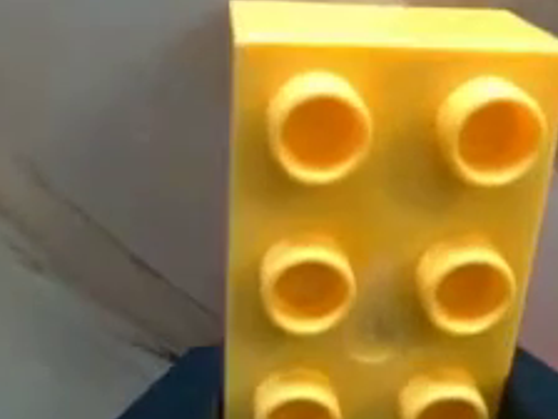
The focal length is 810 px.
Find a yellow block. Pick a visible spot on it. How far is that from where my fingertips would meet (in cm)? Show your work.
Where the fingertips would meet: pixel (342, 374), depth: about 10.9 cm
Yellow block: pixel (394, 101), depth: about 7.6 cm
Ahead = object depth - fingertip depth = 7.6 - 10.9 = -3.3 cm
Right of the fingertips: about 0.2 cm
Down from the fingertips: about -3.1 cm
Total distance = sqrt(ahead^2 + right^2 + down^2) = sqrt((-3.3)^2 + 0.2^2 + (-3.1)^2) = 4.5 cm
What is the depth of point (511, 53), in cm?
7.5
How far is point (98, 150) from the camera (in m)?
0.092
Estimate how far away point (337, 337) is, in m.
0.085
